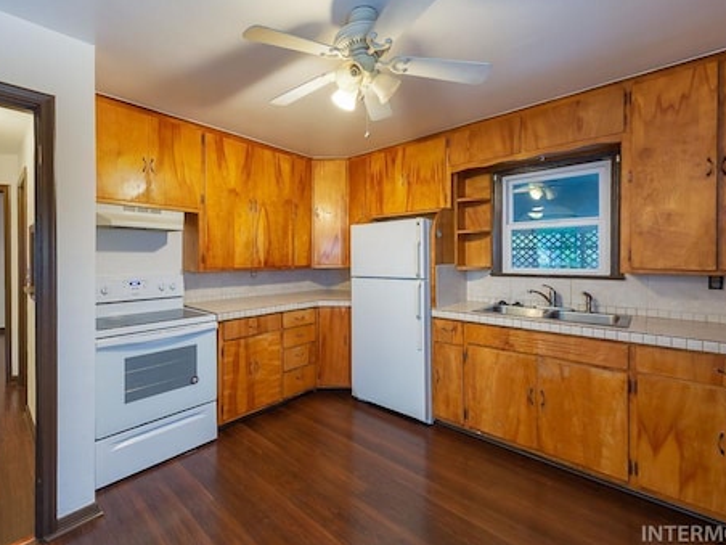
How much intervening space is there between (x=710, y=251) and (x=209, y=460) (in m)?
3.09

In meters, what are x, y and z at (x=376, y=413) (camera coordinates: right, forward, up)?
(0.08, 3.20, -1.17)

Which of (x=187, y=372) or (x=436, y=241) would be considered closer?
(x=187, y=372)

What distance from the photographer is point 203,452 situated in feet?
7.96

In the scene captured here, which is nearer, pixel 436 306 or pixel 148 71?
pixel 148 71

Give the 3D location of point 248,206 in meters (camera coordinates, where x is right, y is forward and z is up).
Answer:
(-1.02, 3.20, 0.57)

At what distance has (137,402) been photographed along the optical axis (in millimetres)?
2130

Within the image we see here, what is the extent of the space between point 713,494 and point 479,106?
2460 mm

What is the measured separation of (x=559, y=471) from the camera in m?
2.51

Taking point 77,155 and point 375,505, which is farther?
point 375,505

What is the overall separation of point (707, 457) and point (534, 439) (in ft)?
2.57

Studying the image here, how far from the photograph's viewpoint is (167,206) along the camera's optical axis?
2.59m

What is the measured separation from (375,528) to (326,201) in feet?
9.28

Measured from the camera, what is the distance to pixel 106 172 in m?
2.23

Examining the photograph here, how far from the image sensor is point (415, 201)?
3396mm

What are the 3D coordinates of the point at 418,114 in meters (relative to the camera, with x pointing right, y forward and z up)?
(0.37, 2.83, 1.13)

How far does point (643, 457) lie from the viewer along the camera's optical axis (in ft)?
7.35

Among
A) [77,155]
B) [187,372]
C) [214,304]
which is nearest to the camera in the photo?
[77,155]

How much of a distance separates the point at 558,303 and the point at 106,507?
10.4ft

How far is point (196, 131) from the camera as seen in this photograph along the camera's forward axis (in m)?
2.75

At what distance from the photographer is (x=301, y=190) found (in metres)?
3.72

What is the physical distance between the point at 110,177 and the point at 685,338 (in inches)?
130

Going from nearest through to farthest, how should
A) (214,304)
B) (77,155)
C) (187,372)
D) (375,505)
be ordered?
(77,155)
(375,505)
(187,372)
(214,304)
